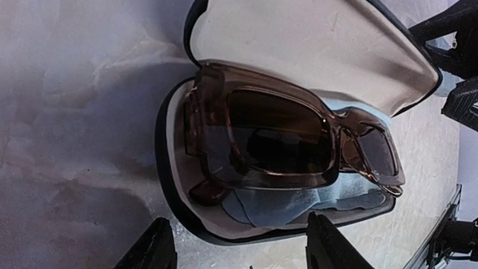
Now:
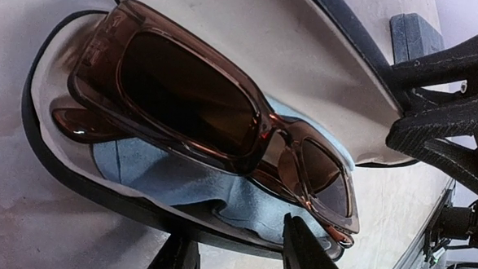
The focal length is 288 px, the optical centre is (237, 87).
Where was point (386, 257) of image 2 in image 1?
[394, 261]
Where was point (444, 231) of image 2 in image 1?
[447, 242]
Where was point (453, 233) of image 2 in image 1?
[455, 246]
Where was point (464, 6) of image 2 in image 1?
out of view
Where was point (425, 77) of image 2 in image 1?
moved
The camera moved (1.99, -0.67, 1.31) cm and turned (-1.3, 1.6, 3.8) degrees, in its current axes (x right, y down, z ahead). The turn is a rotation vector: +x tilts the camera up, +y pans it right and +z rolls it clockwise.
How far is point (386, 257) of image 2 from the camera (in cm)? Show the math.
Match in image 1: (394, 261)
Lens distortion: too large to triangulate
Depth by eye ≈ 24.4 cm
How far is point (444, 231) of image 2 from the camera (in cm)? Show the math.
Match in image 1: (447, 242)
Lens distortion: too large to triangulate
Depth by eye ≈ 36.8 cm
